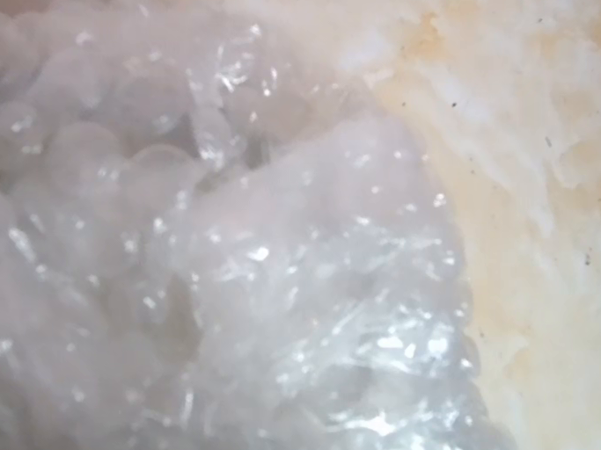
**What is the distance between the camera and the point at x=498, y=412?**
155 millimeters

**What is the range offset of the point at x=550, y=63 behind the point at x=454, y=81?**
25 millimeters

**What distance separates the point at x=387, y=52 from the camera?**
156 millimeters

